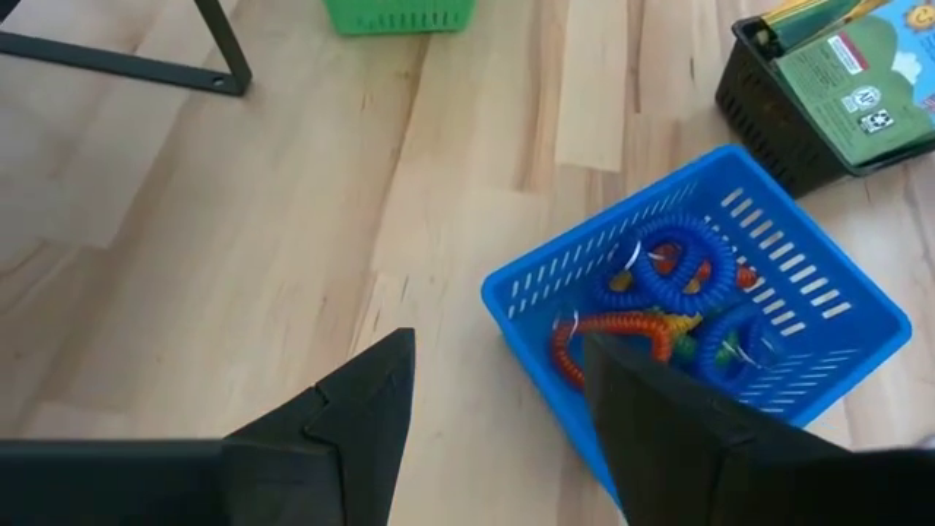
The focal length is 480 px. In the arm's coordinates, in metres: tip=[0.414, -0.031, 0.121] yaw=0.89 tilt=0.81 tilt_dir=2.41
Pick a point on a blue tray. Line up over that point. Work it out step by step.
Blue tray: at (818, 292)
Spot straight below the gripper: (469, 422)
Gap right in the picture ~ 0.164 m
Gap up in the picture ~ 0.055 m
Picture right, in the arm's axes = (cos(yaw), sin(yaw)) = (cos(0.89), sin(0.89)) = (0.629, 0.777)
Picture up, in the arm's axes = (-sin(yaw), cos(yaw)) = (-0.777, 0.629)
Move = gap right * picture right + gap up * picture up = 0.164 * (0.629, 0.777) + 0.055 * (-0.777, 0.629) = (0.060, 0.162) m
New position = tip + move = (0.414, -0.031) + (0.060, 0.162) = (0.474, 0.131) m
Length of the move = sqrt(0.060**2 + 0.162**2) = 0.173 m
Lined up already (within 0.02 m)? 0.173 >= 0.02, so no
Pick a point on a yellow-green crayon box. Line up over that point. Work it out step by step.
Yellow-green crayon box: at (846, 73)
Spot straight below the gripper: (469, 422)
Gap right in the picture ~ 0.193 m
Gap up in the picture ~ 0.167 m
Picture right, in the arm's axes = (cos(yaw), sin(yaw)) = (cos(0.89), sin(0.89)) = (0.629, 0.777)
Picture up, in the arm's axes = (-sin(yaw), cos(yaw)) = (-0.777, 0.629)
Move = gap right * picture right + gap up * picture up = 0.193 * (0.629, 0.777) + 0.167 * (-0.777, 0.629) = (-0.008, 0.255) m
New position = tip + move = (0.414, -0.031) + (-0.008, 0.255) = (0.406, 0.224) m
Length of the move = sqrt((-0.008)**2 + 0.255**2) = 0.255 m
Lined up already (within 0.02 m)? 0.255 >= 0.02, so no
